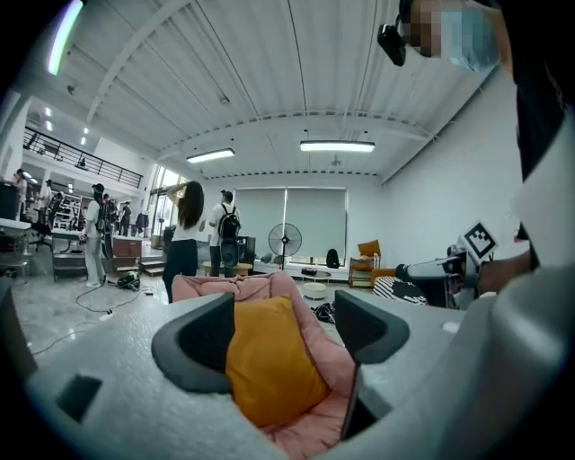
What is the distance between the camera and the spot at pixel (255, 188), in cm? About 405.1 cm
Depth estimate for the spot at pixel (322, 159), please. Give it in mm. About 2940 mm
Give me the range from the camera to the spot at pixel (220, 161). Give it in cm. About 314.9 cm
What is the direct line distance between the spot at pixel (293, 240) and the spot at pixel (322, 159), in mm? About 2036 mm
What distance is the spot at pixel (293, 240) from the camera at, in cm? About 321.2 cm
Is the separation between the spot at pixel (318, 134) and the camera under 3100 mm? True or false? True
